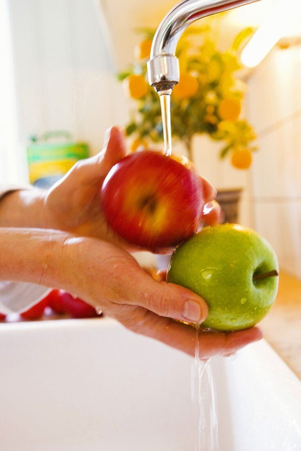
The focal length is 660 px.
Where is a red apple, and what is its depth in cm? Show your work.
Position in the image: (153, 199)
Opposite edges: (106, 178), (200, 221)
Apparent size = sqrt((200 - 106)^2 + (221 - 178)^2) = 103 px
True size: about 8.5 cm
Depth = focal length * true size / apparent size = 660 * 8.5 / 103 = 54.5 cm
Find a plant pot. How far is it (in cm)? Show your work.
Position in the image: (229, 203)
Opposite edges: (228, 189), (231, 222)
Apparent size = sqrt((231 - 228)^2 + (222 - 189)^2) = 33 px
True size: about 4.8 cm
Depth = focal length * true size / apparent size = 660 * 4.8 / 33 = 96.0 cm
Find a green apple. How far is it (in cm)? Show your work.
Position in the image: (228, 274)
Opposite edges: (190, 238), (267, 312)
Apparent size = sqrt((267 - 190)^2 + (312 - 238)^2) = 107 px
True size: about 8.3 cm
Depth = focal length * true size / apparent size = 660 * 8.3 / 107 = 51.2 cm
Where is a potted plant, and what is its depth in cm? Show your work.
Position in the image: (194, 102)
Opposite edges: (153, 30), (235, 220)
Apparent size = sqrt((235 - 153)^2 + (220 - 30)^2) = 207 px
True size: about 29.0 cm
Depth = focal length * true size / apparent size = 660 * 29.0 / 207 = 92.5 cm
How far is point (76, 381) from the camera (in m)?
0.693
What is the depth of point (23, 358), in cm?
70.2
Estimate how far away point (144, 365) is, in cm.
69.4
